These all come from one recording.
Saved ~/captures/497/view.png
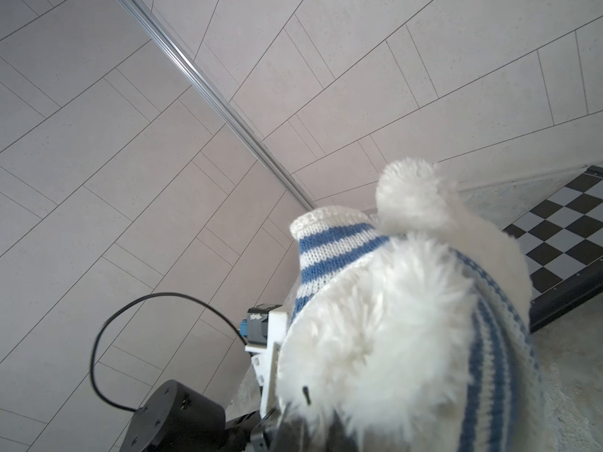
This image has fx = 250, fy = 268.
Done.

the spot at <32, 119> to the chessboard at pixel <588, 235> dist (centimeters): 98.9
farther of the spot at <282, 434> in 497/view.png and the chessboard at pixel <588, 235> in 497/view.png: chessboard at pixel <588, 235> in 497/view.png
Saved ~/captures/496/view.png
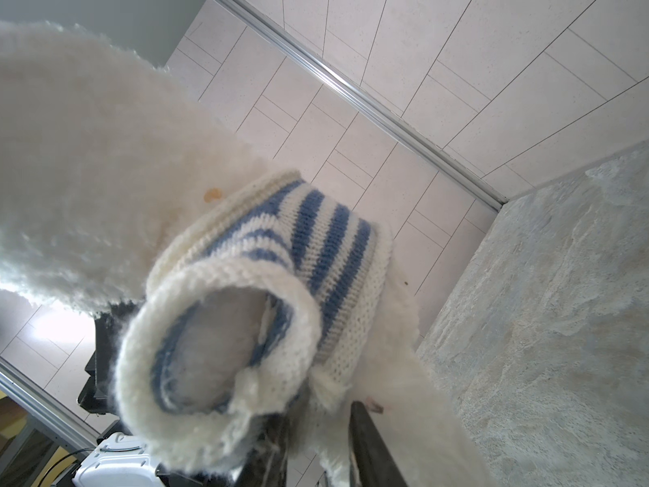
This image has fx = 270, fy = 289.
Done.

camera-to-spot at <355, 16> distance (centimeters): 60.2
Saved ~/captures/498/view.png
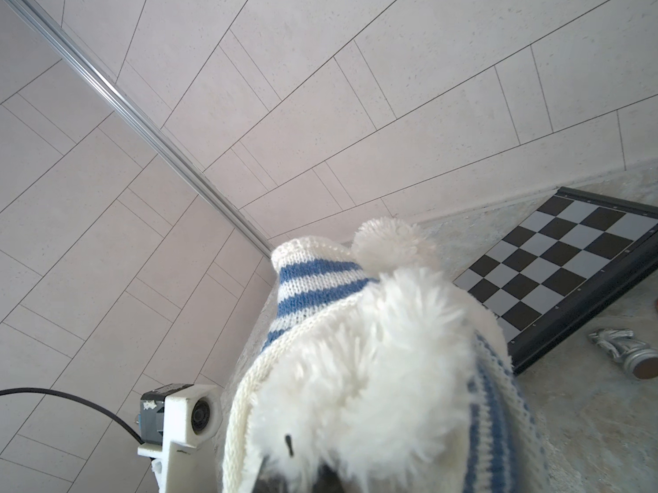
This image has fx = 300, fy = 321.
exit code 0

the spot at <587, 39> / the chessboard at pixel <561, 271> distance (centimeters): 24.9
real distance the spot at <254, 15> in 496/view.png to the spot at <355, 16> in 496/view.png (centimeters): 33.2
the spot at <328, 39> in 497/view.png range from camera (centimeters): 50.5
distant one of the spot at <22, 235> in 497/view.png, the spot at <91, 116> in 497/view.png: spot at <91, 116> in 497/view.png
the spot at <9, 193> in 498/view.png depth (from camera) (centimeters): 50.7
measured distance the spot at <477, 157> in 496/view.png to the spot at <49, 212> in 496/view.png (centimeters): 78.1
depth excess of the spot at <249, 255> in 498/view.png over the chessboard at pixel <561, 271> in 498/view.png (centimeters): 49.7
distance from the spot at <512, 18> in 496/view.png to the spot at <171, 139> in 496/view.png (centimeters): 56.0
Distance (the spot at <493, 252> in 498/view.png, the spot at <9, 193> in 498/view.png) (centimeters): 84.8
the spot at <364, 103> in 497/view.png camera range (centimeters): 55.5
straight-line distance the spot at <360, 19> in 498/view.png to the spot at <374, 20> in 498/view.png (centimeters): 1.9
